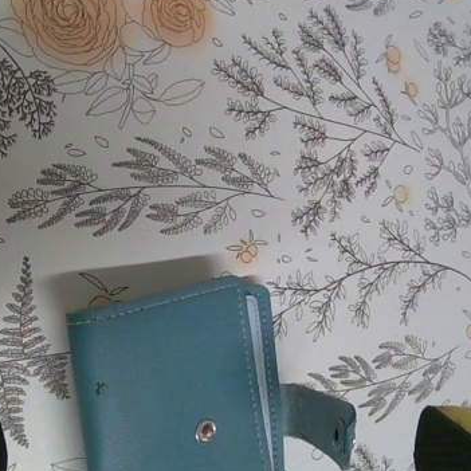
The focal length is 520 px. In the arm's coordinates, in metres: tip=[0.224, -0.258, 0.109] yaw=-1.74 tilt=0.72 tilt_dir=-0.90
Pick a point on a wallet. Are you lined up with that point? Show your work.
Wallet: pixel (187, 411)
Spot straight below the gripper: (80, 368)
Offset right in the picture: about 0.038 m
Offset up in the picture: about -0.019 m
Picture right, in the arm's axes = (cos(yaw), sin(yaw)) = (cos(-1.74), sin(-1.74)) = (-0.168, -0.986)
Picture up, in the arm's axes = (-sin(yaw), cos(yaw)) = (0.986, -0.168)
Move = offset right * picture right + offset up * picture up = 0.038 * (-0.168, -0.986) + (-0.019) * (0.986, -0.168) = (-0.025, -0.034) m
Target = tip + move = (0.224, -0.258) + (-0.025, -0.034) = (0.199, -0.292) m
Distance to move = sqrt((-0.025)^2 + (-0.034)^2) = 0.042 m
Lined up (within 0.02 m)? 0.042 >= 0.02, so no
